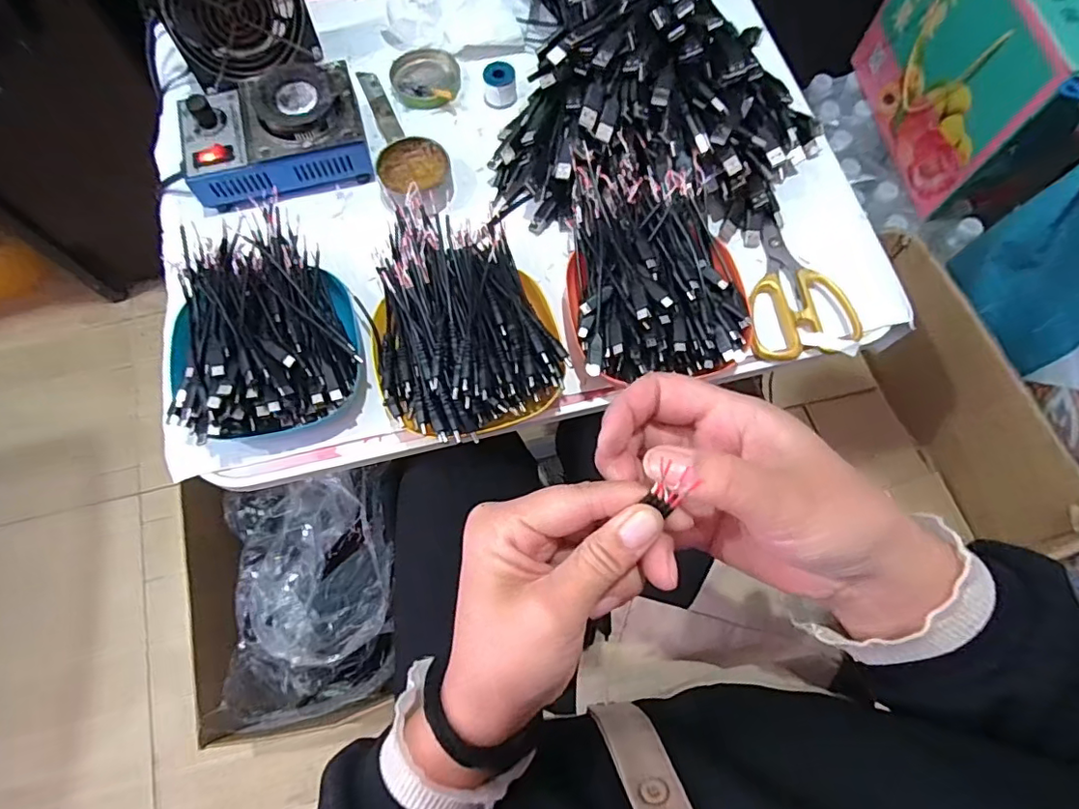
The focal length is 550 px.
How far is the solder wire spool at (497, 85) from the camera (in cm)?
51.7
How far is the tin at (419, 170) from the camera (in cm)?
49.1
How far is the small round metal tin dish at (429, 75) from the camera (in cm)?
53.1
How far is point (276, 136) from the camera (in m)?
0.449
